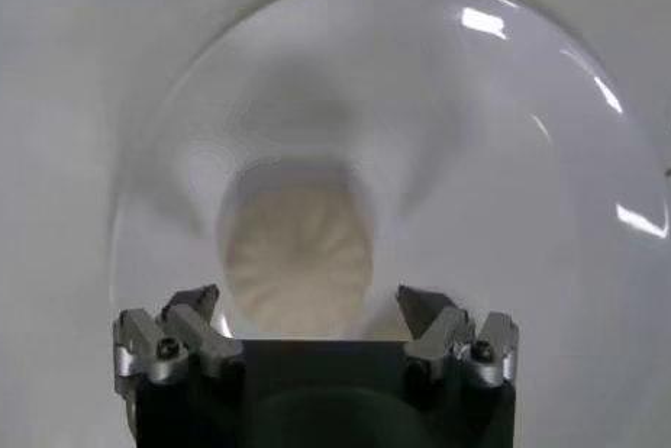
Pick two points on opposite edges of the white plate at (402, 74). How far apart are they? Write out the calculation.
Physical size ≈ 29.4 cm
Edges: (166, 101), (669, 274)
Size in the image = √((669 − 166)² + (274 − 101)²) = 532 px
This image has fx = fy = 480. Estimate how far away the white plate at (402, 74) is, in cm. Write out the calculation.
Depth = focal length × physical size / size in the image = 480 × 29.4 / 532 = 26.5 cm
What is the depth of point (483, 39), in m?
0.257
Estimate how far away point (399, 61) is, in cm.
26.1
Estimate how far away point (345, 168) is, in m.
0.270
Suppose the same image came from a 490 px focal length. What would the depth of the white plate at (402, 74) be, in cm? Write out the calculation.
Depth = focal length × physical size / size in the image = 490 × 29.4 / 532 = 27.1 cm
